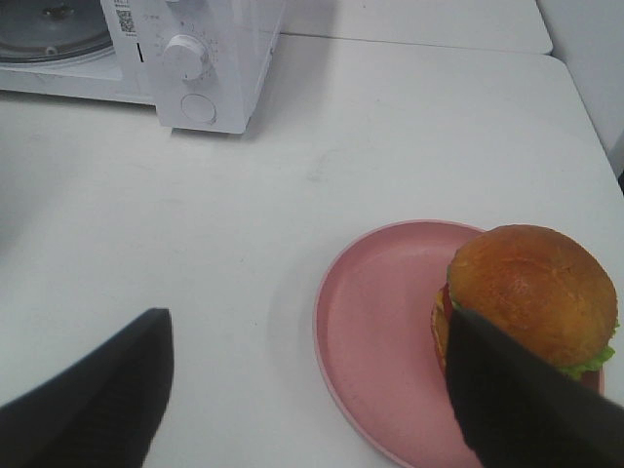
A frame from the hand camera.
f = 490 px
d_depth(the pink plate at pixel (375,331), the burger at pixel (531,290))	4.3 inches
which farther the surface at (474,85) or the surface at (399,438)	The surface at (474,85)
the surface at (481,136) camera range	22.0 inches
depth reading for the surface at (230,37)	17.3 inches
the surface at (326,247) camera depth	17.5 inches
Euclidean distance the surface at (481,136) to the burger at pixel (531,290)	12.7 inches
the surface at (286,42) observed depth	27.1 inches
